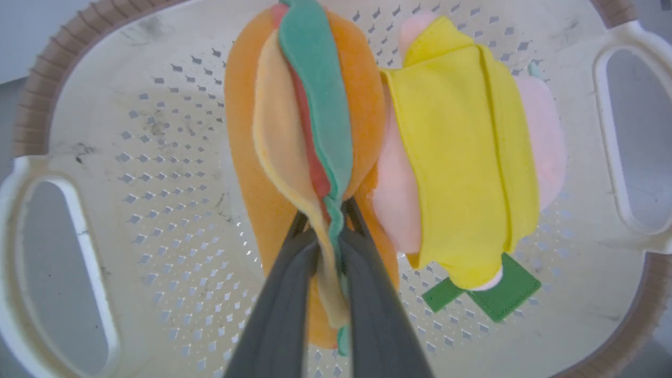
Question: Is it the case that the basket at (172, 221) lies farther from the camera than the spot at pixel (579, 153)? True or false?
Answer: true

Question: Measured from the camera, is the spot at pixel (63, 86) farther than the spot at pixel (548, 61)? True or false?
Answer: false

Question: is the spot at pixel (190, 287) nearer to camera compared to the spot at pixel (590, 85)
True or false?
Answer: false

